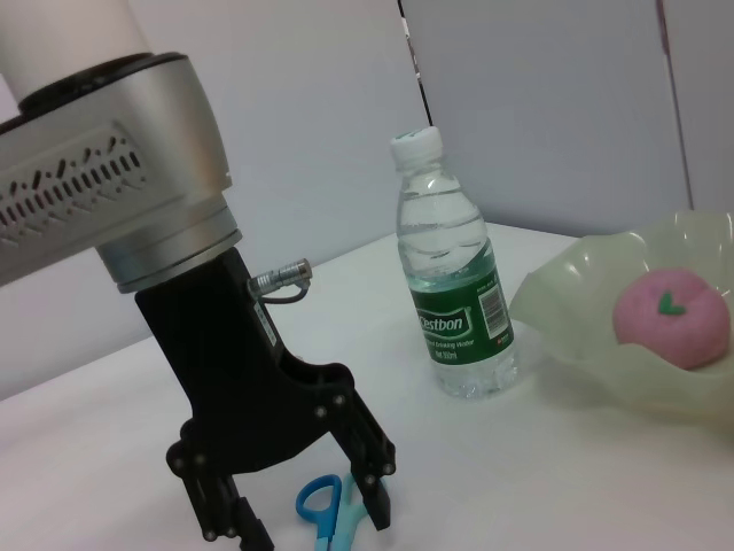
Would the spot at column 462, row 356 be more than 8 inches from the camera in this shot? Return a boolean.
true
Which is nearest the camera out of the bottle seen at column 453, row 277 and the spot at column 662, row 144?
The bottle seen at column 453, row 277 is nearer.
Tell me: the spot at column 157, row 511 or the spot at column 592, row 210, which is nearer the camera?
The spot at column 157, row 511 is in front.
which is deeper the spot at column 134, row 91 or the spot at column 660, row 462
Farther: the spot at column 660, row 462
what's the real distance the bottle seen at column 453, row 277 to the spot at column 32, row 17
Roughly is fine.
I get 11 inches.
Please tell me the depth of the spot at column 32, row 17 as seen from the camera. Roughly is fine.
Around 9 inches.
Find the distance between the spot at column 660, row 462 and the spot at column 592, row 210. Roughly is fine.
The distance is about 15 inches.
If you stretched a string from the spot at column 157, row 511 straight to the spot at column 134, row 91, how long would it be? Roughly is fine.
About 12 inches apart.
